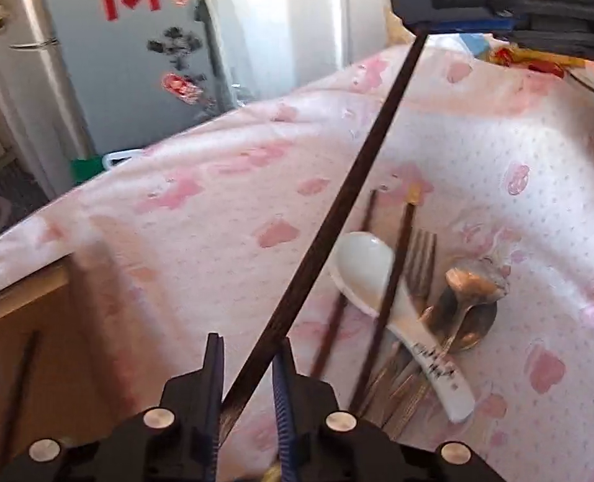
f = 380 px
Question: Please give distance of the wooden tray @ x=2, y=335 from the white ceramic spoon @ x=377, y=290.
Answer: Looks like 26.5 centimeters.

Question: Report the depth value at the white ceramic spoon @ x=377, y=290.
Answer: About 23.5 centimeters.

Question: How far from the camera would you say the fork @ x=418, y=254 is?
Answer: Depth: 26.3 centimeters.

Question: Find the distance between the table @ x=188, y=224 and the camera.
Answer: Roughly 29.8 centimeters.

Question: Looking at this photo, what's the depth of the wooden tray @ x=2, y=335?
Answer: The wooden tray @ x=2, y=335 sits about 20.9 centimeters away.

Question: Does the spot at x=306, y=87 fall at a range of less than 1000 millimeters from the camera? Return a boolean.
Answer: true

